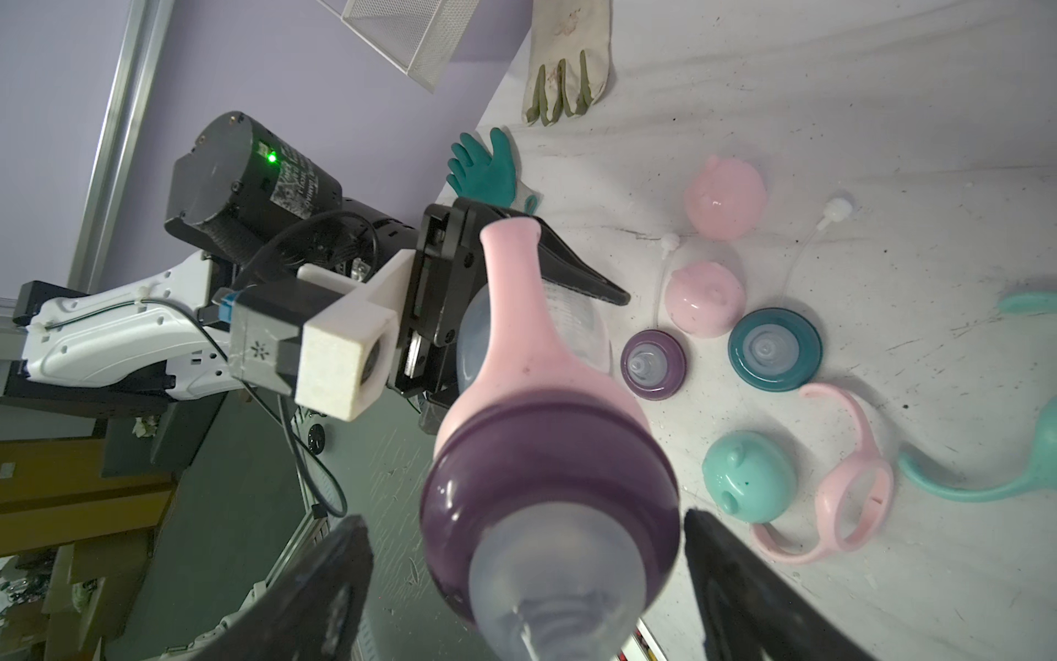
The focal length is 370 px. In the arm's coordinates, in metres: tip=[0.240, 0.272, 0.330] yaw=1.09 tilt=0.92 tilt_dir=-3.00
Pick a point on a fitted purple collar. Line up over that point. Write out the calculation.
Fitted purple collar: pixel (550, 475)
Where the gripper would land: (524, 534)
Error right in the picture: about 0.019 m
Error up in the picture: about 0.016 m
Picture right, in the arm's axes = (cos(yaw), sin(yaw)) = (cos(1.09), sin(1.09)) = (0.462, 0.887)
Picture up, in the arm's axes = (-sin(yaw), cos(yaw)) = (-0.887, 0.462)
Move = error right * picture right + error up * picture up = 0.019 * (0.462, 0.887) + 0.016 * (-0.887, 0.462) = (-0.005, 0.024) m
Target = tip + move = (0.240, 0.272) + (-0.005, 0.024) = (0.235, 0.296) m
Length of the move = sqrt((-0.005)^2 + 0.024^2) = 0.025 m
Lined up before the move (within 0.02 m)? 0.025 >= 0.02, so no
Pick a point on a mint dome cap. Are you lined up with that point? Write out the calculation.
Mint dome cap: pixel (749, 475)
Where the gripper would land: (524, 534)
Error right in the picture: about 0.019 m
Error up in the picture: about -0.010 m (measured parallel to the ground, though from here the point appears above the landing spot)
Picture right, in the arm's axes = (cos(yaw), sin(yaw)) = (cos(1.09), sin(1.09)) = (0.462, 0.887)
Picture up, in the arm's axes = (-sin(yaw), cos(yaw)) = (-0.887, 0.462)
Move = error right * picture right + error up * picture up = 0.019 * (0.462, 0.887) + (-0.010) * (-0.887, 0.462) = (0.018, 0.012) m
Target = tip + move = (0.240, 0.272) + (0.018, 0.012) = (0.258, 0.284) m
Length of the move = sqrt(0.018^2 + 0.012^2) = 0.022 m
Lined up (within 0.02 m)? 0.022 >= 0.02, so no
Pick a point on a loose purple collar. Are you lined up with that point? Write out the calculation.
Loose purple collar: pixel (653, 363)
Where the gripper would land: (524, 534)
Error right in the picture: about -0.056 m (measured parallel to the ground, though from here the point appears right of the landing spot)
Error up in the picture: about 0.079 m
Picture right, in the arm's axes = (cos(yaw), sin(yaw)) = (cos(1.09), sin(1.09)) = (0.462, 0.887)
Picture up, in the arm's axes = (-sin(yaw), cos(yaw)) = (-0.887, 0.462)
Move = error right * picture right + error up * picture up = -0.056 * (0.462, 0.887) + 0.079 * (-0.887, 0.462) = (-0.096, -0.013) m
Target = tip + move = (0.240, 0.272) + (-0.096, -0.013) = (0.144, 0.259) m
Length of the move = sqrt((-0.096)^2 + (-0.013)^2) = 0.097 m
Lined up (within 0.02 m)? 0.097 >= 0.02, so no
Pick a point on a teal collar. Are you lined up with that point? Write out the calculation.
Teal collar: pixel (774, 348)
Where the gripper would land: (524, 534)
Error right in the picture: about 0.046 m
Error up in the picture: about 0.083 m
Picture right, in the arm's axes = (cos(yaw), sin(yaw)) = (cos(1.09), sin(1.09)) = (0.462, 0.887)
Picture up, in the arm's axes = (-sin(yaw), cos(yaw)) = (-0.887, 0.462)
Move = error right * picture right + error up * picture up = 0.046 * (0.462, 0.887) + 0.083 * (-0.887, 0.462) = (-0.052, 0.079) m
Target = tip + move = (0.240, 0.272) + (-0.052, 0.079) = (0.188, 0.351) m
Length of the move = sqrt((-0.052)^2 + 0.079^2) = 0.095 m
Lined up (within 0.02 m)? 0.095 >= 0.02, so no
